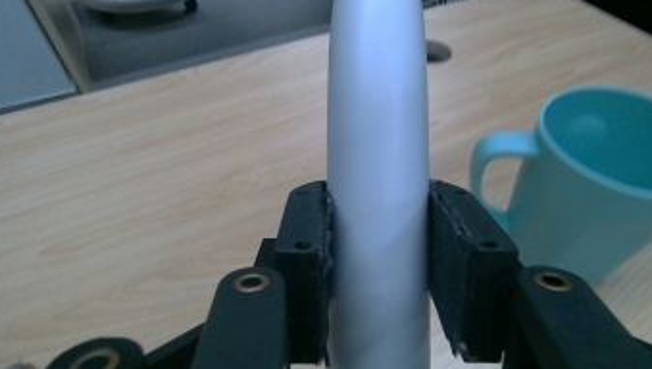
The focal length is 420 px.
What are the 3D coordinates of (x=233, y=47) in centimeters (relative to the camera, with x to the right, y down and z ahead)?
(-32.9, -49.1, 150.4)

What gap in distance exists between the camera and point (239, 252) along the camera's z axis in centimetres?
28.5

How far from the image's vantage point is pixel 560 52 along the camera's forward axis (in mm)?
451

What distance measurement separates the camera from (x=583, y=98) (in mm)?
247

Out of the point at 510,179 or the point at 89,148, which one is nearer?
the point at 510,179

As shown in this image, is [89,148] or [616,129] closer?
[616,129]

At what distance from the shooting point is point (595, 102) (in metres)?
0.249

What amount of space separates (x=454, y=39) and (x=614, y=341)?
18.43 inches

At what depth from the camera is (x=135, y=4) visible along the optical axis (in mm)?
1592

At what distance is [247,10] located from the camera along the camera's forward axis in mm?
1686

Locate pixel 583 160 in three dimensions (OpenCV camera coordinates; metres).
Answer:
(0.166, -0.015, 0.265)

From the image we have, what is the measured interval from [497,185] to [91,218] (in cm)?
30.7

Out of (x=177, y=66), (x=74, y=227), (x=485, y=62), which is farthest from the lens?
(x=177, y=66)

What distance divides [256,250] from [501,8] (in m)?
0.442

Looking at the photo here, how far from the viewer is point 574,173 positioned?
7.90 inches

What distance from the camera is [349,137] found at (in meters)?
0.091

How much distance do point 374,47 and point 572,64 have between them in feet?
1.438
